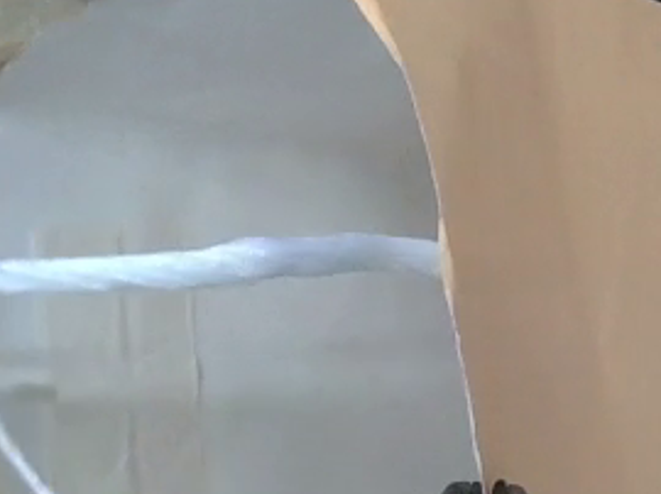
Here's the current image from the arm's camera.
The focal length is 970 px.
**Question:** How far is the spot at pixel 598,468 from where the picture was taken?
[a] 160 millimetres [b] 83 millimetres
**Answer:** a

**Question:** Give me the range from the camera to the spot at pixel 517,99.
[a] 82 millimetres [b] 120 millimetres [c] 56 millimetres [d] 176 millimetres
**Answer:** d

**Question:** For this image, is the spot at pixel 547,287 less than 100 millimetres away from the camera?
[a] Yes [b] No
**Answer:** b

**Question:** Along the viewing direction, how far away is the spot at pixel 576,385?
[a] 162 millimetres [b] 41 millimetres [c] 81 millimetres
**Answer:** a

**Question:** Camera-to-spot at pixel 532,243 range?
[a] 166 millimetres [b] 308 millimetres [c] 1064 millimetres [d] 573 millimetres
**Answer:** a

**Question:** Depth of the spot at pixel 527,284 from the viewer?
[a] 161 millimetres [b] 86 millimetres
**Answer:** a

**Question:** From this vantage point, how far off is the spot at pixel 610,424?
[a] 166 millimetres [b] 340 millimetres
**Answer:** a

